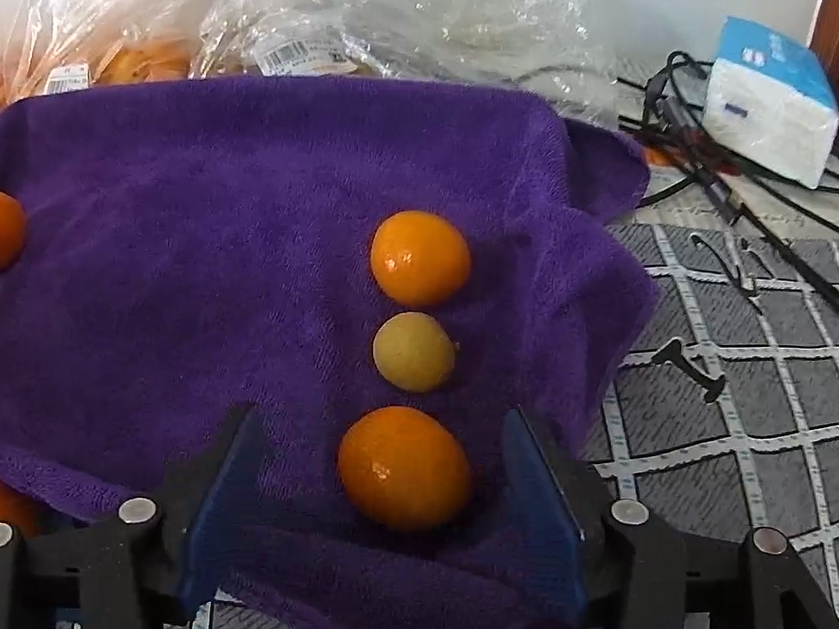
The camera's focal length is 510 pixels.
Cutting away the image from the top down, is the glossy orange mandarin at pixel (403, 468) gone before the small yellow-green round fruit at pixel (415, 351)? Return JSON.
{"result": "no"}
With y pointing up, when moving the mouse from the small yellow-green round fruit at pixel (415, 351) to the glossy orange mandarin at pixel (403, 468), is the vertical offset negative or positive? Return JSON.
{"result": "negative"}
